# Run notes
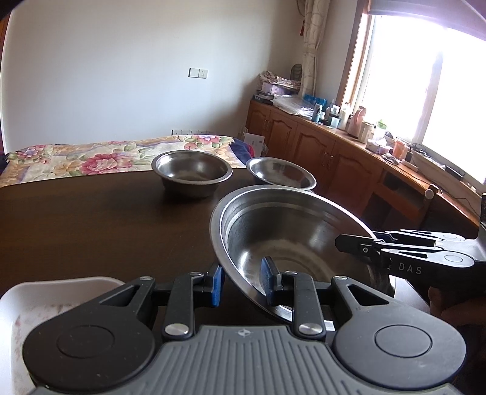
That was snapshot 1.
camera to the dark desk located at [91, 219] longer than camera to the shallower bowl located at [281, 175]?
no
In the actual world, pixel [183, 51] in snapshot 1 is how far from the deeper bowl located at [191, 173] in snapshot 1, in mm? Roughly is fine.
~1764 millimetres
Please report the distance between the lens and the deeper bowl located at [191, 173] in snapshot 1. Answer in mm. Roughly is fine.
Maybe 382 millimetres.
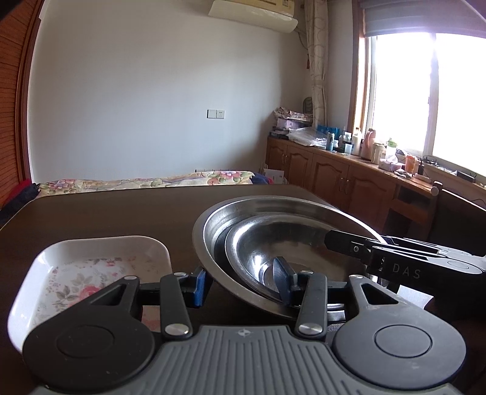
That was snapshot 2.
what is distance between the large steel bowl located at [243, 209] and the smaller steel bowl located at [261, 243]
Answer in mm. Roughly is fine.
Looks like 34 millimetres.
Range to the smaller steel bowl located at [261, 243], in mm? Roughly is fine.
I'd say 205 millimetres.
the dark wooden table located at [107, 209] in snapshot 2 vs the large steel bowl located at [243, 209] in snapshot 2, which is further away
That's the dark wooden table.
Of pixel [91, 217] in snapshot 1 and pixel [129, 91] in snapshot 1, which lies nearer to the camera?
Closer: pixel [91, 217] in snapshot 1
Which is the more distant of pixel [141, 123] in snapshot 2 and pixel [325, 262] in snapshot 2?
Pixel [141, 123] in snapshot 2, I'd say.
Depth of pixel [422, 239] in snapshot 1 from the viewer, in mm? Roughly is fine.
183 millimetres.
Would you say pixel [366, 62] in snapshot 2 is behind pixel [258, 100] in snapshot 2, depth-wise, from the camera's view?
no
